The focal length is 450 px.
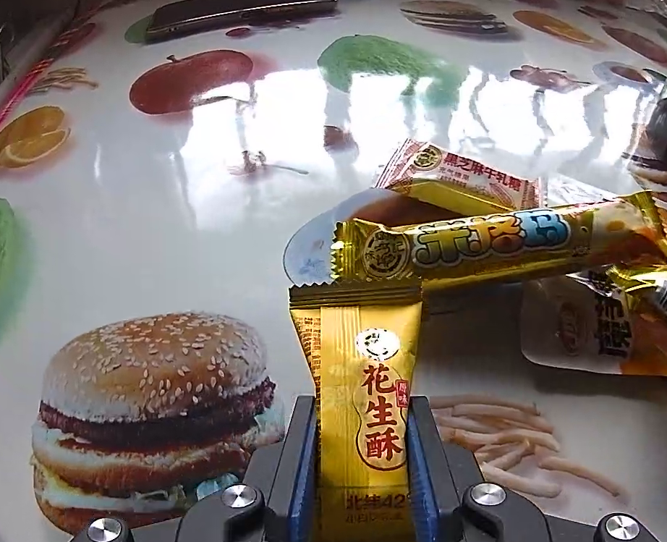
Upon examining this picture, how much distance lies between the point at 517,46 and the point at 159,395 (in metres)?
0.339

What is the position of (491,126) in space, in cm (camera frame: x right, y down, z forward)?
(8.5, -8.0, 22.5)

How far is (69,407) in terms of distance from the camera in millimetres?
133

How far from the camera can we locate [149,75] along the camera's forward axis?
269mm

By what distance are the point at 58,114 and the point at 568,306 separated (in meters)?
0.316

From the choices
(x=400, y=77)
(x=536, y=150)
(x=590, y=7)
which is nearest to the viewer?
(x=536, y=150)

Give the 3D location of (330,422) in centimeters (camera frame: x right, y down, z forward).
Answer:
(-0.1, 3.8, 10.6)

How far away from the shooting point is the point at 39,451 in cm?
12.2

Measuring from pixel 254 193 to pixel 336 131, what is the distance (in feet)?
0.190

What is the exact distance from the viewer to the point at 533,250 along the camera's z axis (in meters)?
0.138

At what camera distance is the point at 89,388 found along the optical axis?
0.450ft

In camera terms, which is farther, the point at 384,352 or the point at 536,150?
the point at 536,150

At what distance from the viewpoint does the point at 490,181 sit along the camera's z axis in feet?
0.555

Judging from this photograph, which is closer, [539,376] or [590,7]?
[539,376]

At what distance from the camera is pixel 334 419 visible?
4.19 inches

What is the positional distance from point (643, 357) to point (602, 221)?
54mm

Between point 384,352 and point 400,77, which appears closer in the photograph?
point 384,352

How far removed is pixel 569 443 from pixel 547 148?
0.158m

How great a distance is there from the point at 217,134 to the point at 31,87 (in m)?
0.219

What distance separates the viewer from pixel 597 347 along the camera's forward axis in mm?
138

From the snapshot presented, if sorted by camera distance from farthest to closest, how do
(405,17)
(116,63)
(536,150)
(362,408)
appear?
1. (405,17)
2. (116,63)
3. (536,150)
4. (362,408)

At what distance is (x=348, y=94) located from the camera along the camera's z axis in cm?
24.1

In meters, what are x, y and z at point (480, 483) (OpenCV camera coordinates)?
(0.029, 0.042, 0.079)
